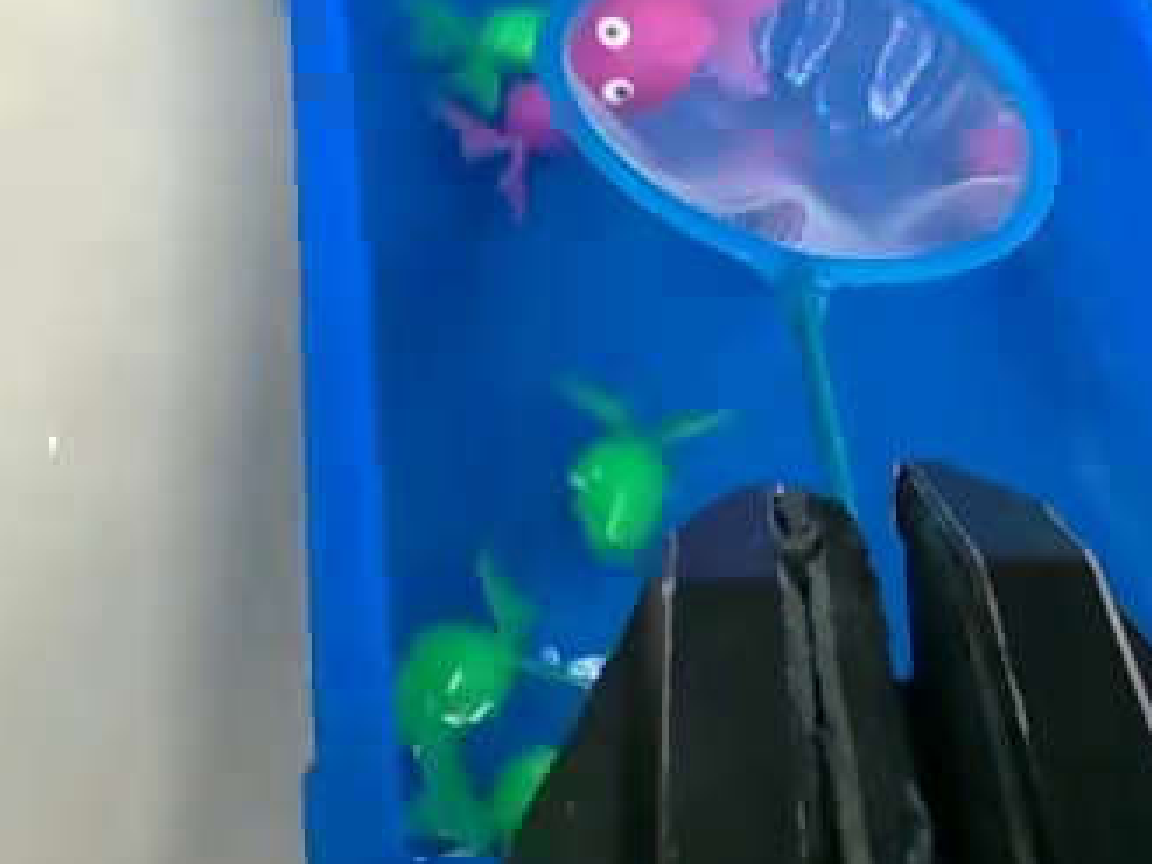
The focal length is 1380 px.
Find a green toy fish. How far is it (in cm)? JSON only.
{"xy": [621, 477], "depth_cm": 23.9}
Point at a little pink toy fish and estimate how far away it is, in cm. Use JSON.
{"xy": [670, 22], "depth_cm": 20.9}
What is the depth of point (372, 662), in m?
0.174
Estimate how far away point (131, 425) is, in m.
0.246
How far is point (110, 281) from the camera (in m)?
0.259
